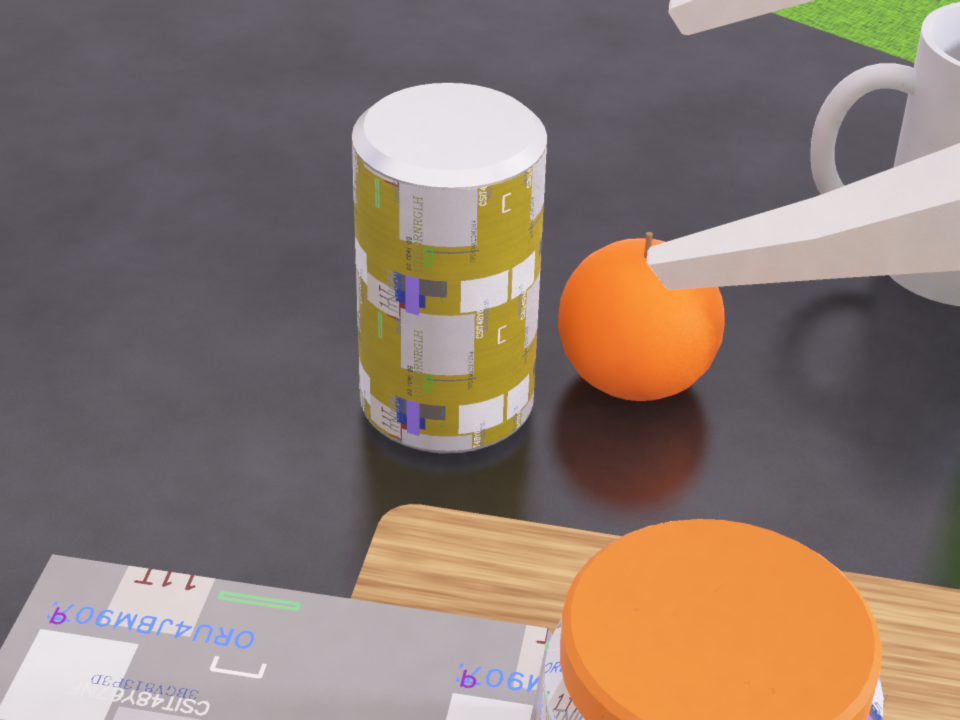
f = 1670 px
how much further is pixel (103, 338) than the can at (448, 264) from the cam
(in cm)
10.8
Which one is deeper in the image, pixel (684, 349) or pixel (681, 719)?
pixel (684, 349)
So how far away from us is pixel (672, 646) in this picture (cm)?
39.9
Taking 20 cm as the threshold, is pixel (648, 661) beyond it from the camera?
yes
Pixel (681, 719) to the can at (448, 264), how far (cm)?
21.7
